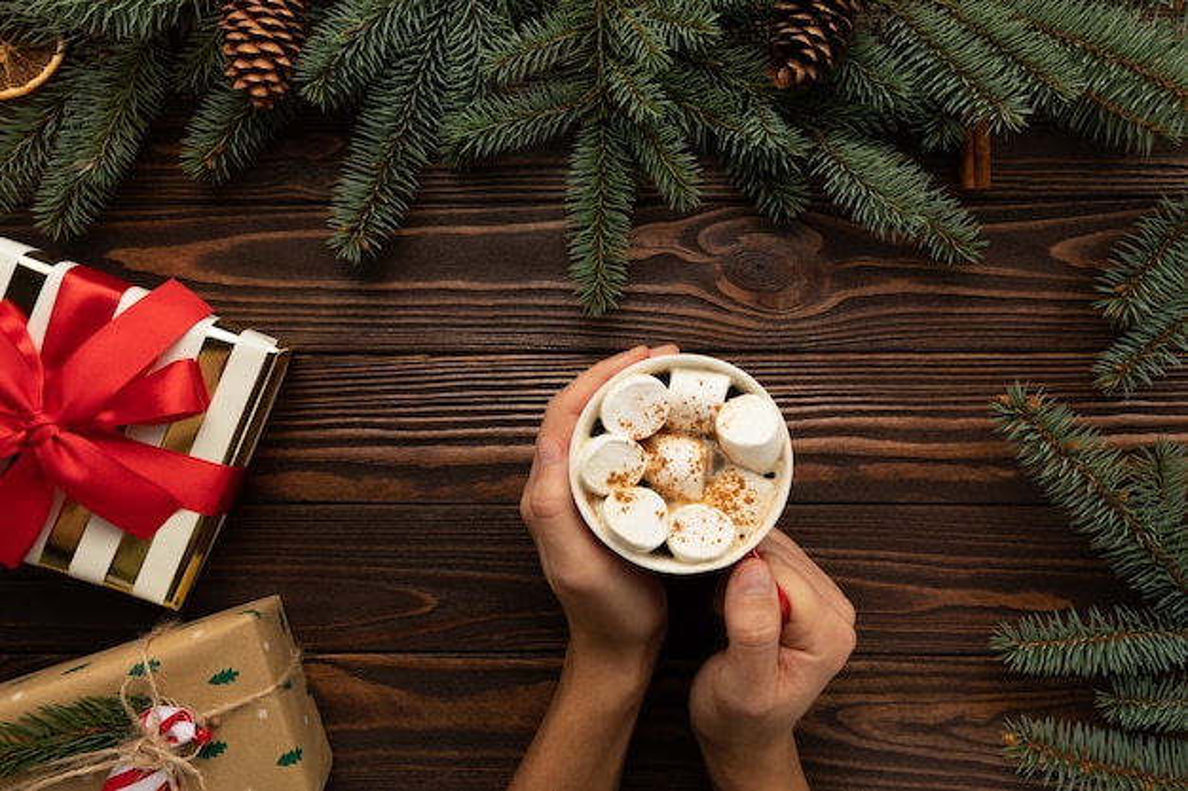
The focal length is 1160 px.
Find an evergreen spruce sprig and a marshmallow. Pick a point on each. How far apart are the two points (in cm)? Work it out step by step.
Evergreen spruce sprig: pixel (101, 133), depth ≈ 53.7 cm
Marshmallow: pixel (750, 431), depth ≈ 44.0 cm
Offset across the image ≈ 31.6 cm
Depth offset = 53.7 - 44.0 = 9.7 cm
Total distance = √(offset across the image² + depth offset²) = √(31.6² + 9.7²) = 33.1 cm
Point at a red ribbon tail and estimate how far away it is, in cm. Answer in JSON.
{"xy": [135, 480], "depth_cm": 50.8}
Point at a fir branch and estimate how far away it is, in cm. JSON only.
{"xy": [598, 217], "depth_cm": 53.3}
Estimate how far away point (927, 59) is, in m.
0.51
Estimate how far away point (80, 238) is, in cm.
57.1
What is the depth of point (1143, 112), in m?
0.51
